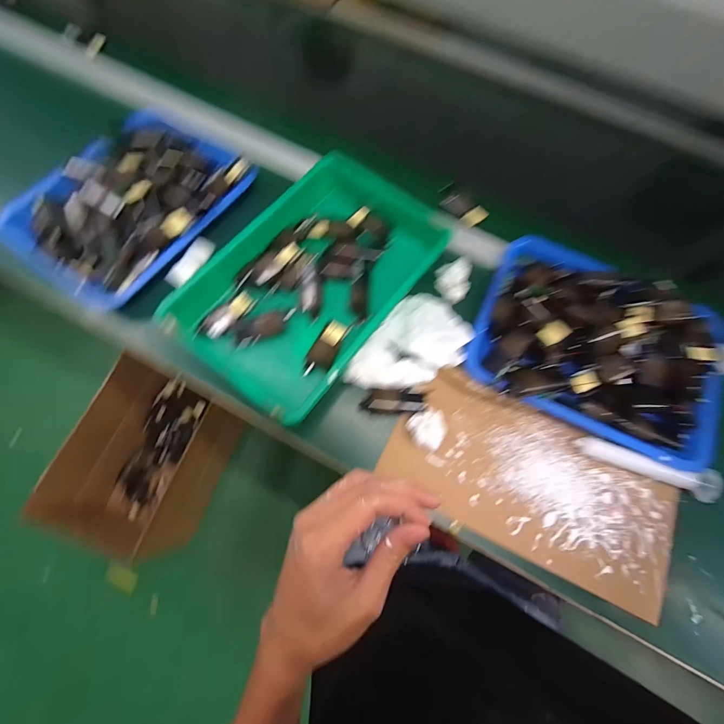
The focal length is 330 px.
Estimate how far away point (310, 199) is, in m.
0.454
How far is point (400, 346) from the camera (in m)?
0.451
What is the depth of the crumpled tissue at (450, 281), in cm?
51.4
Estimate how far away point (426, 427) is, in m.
0.415
